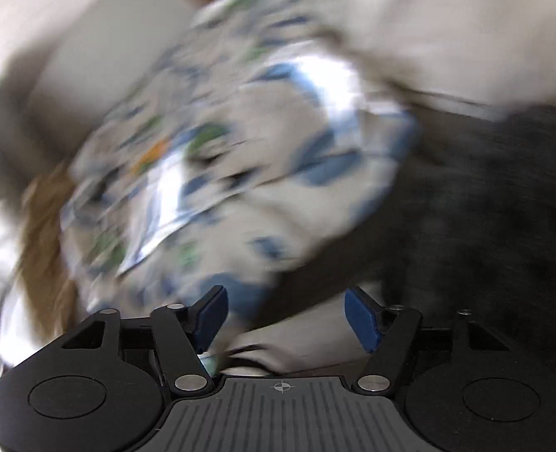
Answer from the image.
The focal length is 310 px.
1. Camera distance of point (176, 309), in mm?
91 mm
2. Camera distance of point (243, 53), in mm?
410 mm
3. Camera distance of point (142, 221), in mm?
418 mm
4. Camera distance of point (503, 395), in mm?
45 mm
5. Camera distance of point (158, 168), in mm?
440 mm
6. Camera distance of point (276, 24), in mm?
390 mm
